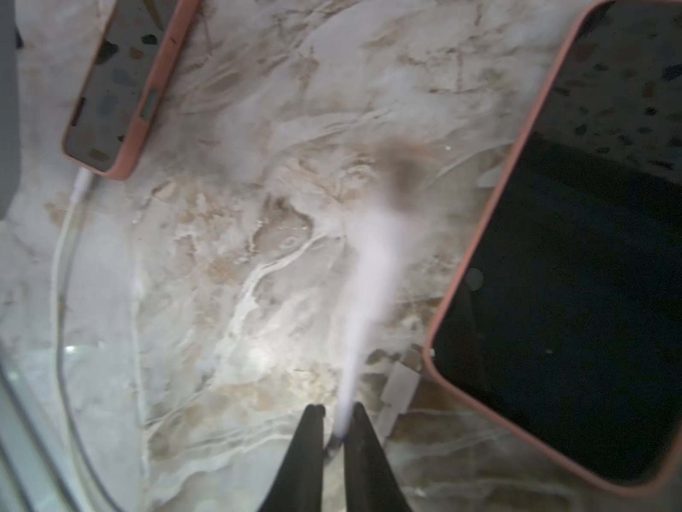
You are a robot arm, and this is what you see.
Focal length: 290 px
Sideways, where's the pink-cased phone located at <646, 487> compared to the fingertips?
9.0 cm to the right
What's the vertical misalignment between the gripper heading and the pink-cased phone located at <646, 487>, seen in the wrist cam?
0.6 cm down
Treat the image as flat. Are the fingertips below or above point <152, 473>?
above
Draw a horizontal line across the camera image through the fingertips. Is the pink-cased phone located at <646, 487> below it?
yes
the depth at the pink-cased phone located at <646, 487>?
~8.3 cm
